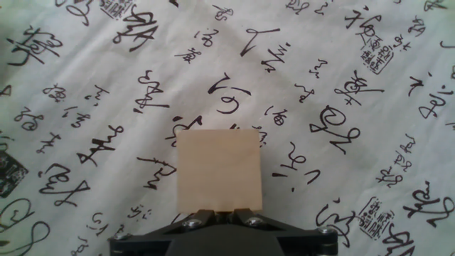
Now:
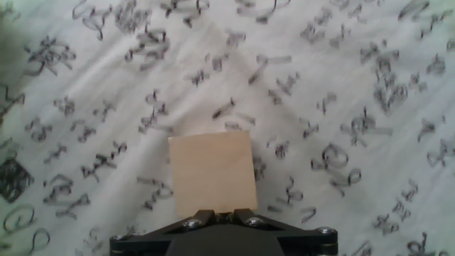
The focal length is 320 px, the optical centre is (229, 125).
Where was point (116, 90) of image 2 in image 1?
[108, 73]
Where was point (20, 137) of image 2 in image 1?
[10, 129]
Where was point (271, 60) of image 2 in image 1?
[260, 33]
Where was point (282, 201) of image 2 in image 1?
[286, 167]
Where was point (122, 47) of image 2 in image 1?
[110, 30]
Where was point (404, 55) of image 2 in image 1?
[385, 18]
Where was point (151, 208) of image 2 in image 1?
[154, 187]
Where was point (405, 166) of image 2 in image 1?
[400, 123]
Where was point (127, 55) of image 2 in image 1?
[115, 39]
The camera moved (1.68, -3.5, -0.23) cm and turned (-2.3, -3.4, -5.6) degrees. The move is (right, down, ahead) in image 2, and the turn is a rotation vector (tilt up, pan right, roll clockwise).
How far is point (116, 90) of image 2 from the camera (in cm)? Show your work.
Match in image 1: (108, 73)
Lens distortion: small
With the camera's turn undone = (108, 73) rotated by (2.3, 3.4, 5.6) degrees = (135, 50)
Disparity in y = 50 − 90 = -40 px
Pixels from centre = 50 − 125 = -75 px
Depth = (focal length × move down − pixels from centre × move ahead) ÷ disparity = (320 × (-3.5) − (-75) × (-0.23)) ÷ (-40) = (-1120 − 17.25) ÷ (-40) = -1137.25 ÷ (-40) = 28.4 cm
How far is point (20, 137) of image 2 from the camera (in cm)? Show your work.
Match in image 1: (10, 129)
Lens distortion: small
With the camera's turn undone = (10, 129) rotated by (2.3, 3.4, 5.6) degrees = (38, 97)
Disparity in y = 97 − 137 = -40 px
Pixels from centre = 97 − 125 = -28 px
Depth = (focal length × move down − pixels from centre × move ahead) ÷ disparity = (320 × (-3.5) − (-28) × (-0.23)) ÷ (-40) = (-1120 − 6.44) ÷ (-40) = -1126.44 ÷ (-40) = 28.2 cm
